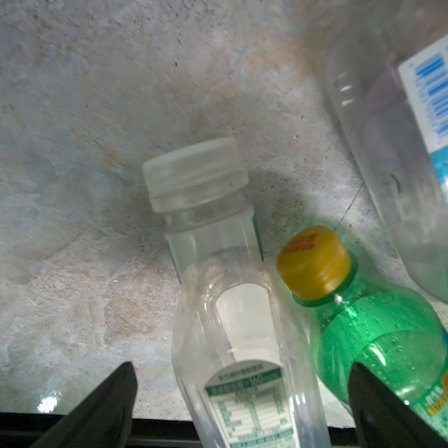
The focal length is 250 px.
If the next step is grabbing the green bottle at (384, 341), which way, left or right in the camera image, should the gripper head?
Right
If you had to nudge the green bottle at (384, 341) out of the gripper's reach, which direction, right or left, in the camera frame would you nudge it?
Right
